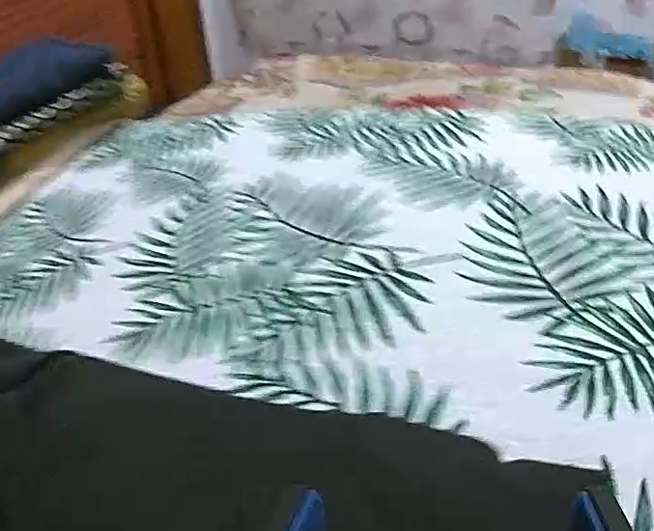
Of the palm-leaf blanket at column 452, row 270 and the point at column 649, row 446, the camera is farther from the palm-leaf blanket at column 452, row 270.
